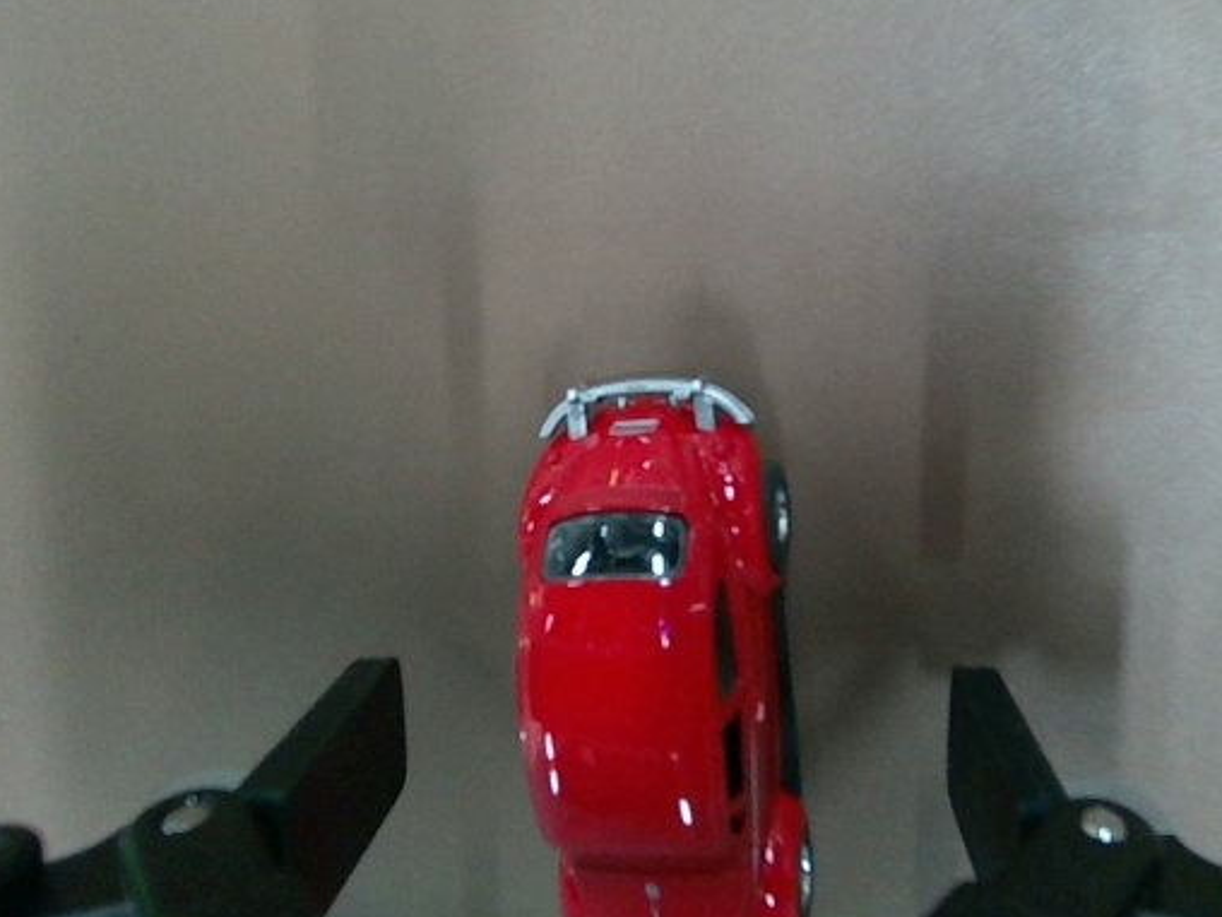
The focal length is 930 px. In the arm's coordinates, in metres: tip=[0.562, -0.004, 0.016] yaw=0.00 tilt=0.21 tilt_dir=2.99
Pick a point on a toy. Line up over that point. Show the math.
Toy: at (653, 648)
Spot straight below the gripper: (685, 689)
Offset right in the picture ≈ 0.003 m
Offset up in the picture ≈ 0.020 m
Picture right, in the arm's axes = (cos(yaw), sin(yaw)) = (cos(0.00), sin(0.00)) = (1.000, 0.000)
Picture up, in the arm's axes = (-sin(yaw), cos(yaw)) = (0.000, 1.000)
Move = offset right · picture right + offset up · picture up = 0.003 · (1.000, 0.000) + 0.020 · (0.000, 1.000) = (0.003, 0.020) m
Target = tip + move = (0.562, -0.004) + (0.003, 0.020) = (0.565, 0.016) m
Distance to move = √(0.003² + 0.020²) = 0.02022 m
Lined up before the move (within 0.02 m)? 0.02022 ≥ 0.02, so no
